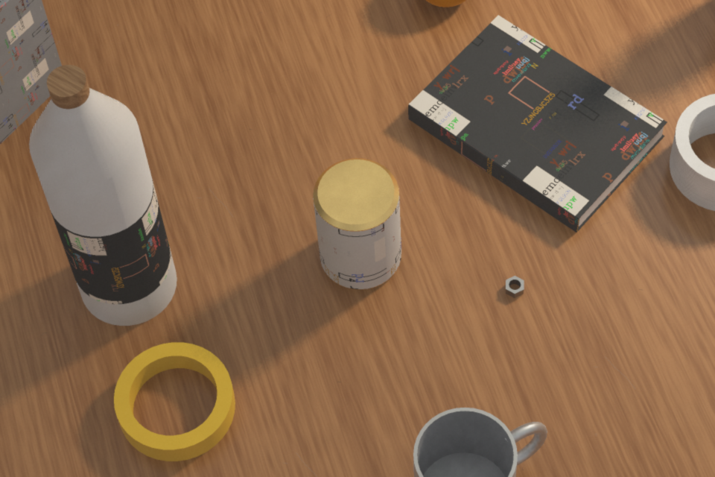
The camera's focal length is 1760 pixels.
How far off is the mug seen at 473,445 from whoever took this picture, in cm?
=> Judging by eye, the mug seen at 473,445 is 148 cm from the camera.
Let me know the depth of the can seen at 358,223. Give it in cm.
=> Seen from the camera, the can seen at 358,223 lies at a depth of 149 cm.
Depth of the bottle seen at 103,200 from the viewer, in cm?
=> The camera sees the bottle seen at 103,200 at a depth of 140 cm.
